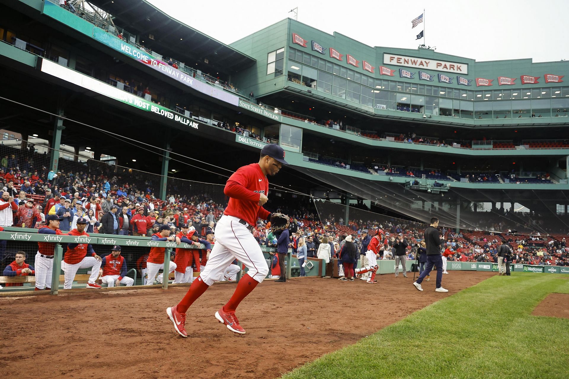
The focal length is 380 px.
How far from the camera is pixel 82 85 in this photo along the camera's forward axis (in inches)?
781

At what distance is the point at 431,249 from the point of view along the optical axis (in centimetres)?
1030

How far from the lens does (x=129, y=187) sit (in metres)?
13.0

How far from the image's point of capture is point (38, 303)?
6051 mm

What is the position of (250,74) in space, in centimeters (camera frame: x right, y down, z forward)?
(-339, -1144, 3775)

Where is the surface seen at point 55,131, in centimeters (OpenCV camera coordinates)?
(-1223, -309, 2033)

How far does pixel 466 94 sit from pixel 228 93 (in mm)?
30242

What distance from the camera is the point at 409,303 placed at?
7.98m

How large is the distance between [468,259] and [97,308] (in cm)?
2723

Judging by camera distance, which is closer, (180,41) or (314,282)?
(314,282)

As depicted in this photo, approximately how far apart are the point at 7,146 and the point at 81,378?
10.1 metres

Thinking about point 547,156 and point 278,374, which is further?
point 547,156

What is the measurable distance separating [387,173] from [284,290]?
110 feet

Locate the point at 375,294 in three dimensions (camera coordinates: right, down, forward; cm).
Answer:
(231, 266, 969)

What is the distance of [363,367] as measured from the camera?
3234 millimetres

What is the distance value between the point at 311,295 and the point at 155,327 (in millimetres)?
4859

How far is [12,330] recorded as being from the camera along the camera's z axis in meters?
4.21

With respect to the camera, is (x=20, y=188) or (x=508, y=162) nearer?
(x=20, y=188)

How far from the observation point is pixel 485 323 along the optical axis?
5426 millimetres

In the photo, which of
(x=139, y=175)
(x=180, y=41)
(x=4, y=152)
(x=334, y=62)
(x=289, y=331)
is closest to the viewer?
(x=289, y=331)

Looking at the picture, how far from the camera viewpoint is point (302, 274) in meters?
14.8

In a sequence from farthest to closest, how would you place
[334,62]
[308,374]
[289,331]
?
[334,62], [289,331], [308,374]

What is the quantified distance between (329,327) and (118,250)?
17.6 ft
